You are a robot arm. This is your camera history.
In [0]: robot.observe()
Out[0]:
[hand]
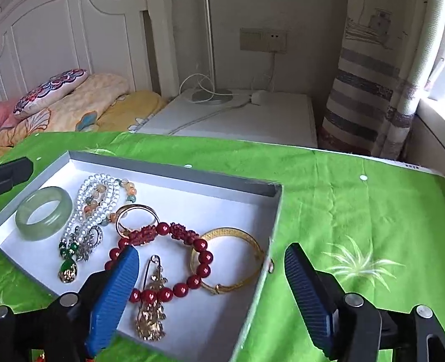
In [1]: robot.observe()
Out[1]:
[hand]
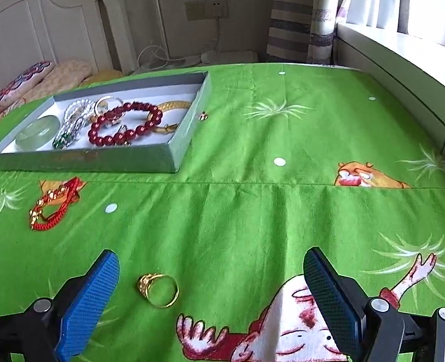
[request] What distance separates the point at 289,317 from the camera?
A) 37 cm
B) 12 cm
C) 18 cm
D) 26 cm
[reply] B
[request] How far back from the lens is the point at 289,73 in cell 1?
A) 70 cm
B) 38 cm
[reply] B
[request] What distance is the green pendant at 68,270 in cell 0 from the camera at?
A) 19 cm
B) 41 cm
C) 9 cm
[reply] A
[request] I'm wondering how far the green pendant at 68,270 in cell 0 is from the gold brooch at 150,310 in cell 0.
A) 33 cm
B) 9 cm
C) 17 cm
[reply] B
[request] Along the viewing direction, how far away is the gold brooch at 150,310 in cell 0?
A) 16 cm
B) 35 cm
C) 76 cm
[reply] A
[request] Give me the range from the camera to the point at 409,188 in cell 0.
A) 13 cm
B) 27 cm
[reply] B
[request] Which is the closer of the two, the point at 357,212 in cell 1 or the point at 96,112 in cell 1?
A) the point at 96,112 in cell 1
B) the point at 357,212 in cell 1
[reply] B
